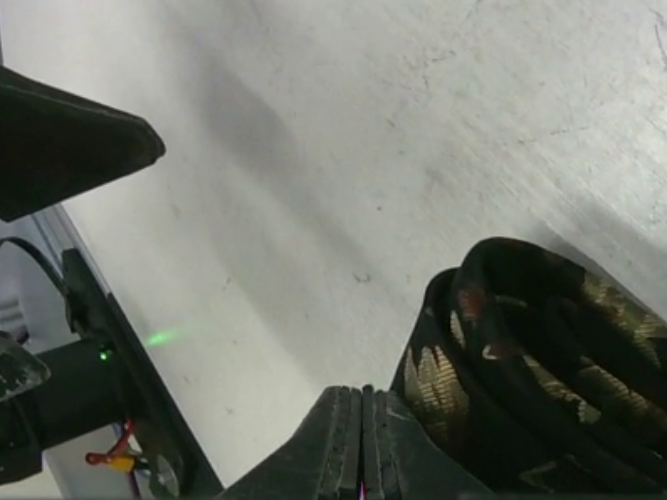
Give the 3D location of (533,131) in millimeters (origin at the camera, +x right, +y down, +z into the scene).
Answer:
(45, -27, 150)

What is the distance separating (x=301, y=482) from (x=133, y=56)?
0.282 metres

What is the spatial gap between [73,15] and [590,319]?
344 mm

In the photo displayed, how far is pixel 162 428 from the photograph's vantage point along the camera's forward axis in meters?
0.410

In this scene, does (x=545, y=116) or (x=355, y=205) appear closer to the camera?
(x=545, y=116)

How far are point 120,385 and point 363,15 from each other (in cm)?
33.1

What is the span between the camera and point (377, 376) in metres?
0.223

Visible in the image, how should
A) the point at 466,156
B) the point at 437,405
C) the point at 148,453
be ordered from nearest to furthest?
the point at 437,405, the point at 466,156, the point at 148,453

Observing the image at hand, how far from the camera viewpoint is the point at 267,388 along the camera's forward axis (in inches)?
11.63

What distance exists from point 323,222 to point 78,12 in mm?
228

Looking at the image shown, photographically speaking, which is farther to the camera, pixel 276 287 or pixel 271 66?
pixel 276 287

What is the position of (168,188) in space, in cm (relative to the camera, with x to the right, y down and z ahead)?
(-8.0, -3.0, 33.0)

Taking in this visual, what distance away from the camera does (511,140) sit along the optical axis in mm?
155

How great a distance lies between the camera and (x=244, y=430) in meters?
0.330

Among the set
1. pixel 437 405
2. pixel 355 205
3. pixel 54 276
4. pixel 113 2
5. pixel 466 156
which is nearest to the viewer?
pixel 437 405

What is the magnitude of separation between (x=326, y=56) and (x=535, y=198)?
85mm

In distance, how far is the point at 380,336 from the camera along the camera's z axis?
0.216 meters

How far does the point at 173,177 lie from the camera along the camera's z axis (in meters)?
0.321

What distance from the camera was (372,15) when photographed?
0.603ft

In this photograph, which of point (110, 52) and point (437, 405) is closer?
point (437, 405)

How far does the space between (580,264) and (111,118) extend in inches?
5.52

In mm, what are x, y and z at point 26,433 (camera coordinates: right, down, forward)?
(-187, 112, 403)

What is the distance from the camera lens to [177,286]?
353 millimetres
